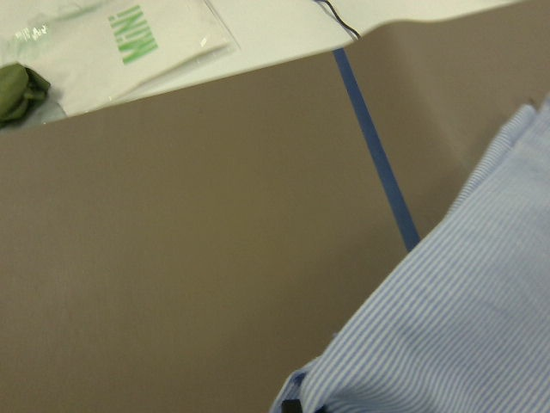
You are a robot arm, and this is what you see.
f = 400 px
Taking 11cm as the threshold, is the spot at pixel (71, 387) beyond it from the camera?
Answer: yes
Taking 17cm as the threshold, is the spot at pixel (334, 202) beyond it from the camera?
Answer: yes
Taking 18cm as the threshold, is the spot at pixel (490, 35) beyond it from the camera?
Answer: yes
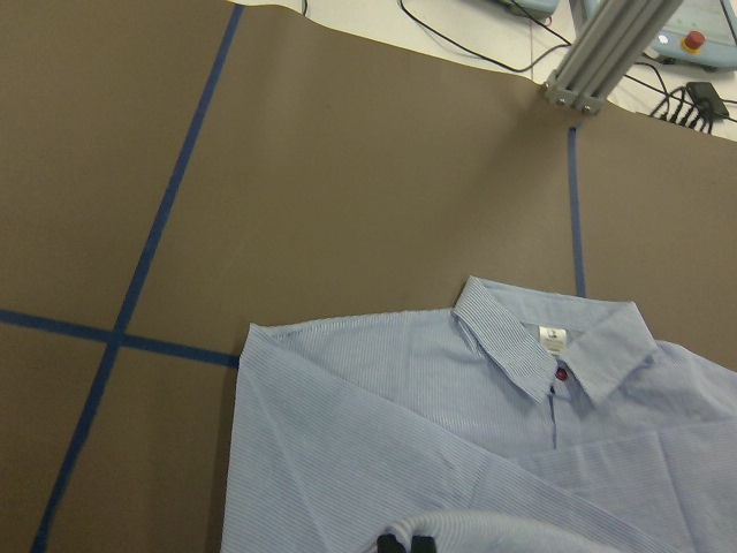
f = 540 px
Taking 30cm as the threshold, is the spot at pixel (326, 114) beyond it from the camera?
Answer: yes
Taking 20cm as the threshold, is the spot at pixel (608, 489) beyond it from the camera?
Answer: yes
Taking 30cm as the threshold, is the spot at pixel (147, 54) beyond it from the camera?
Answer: yes
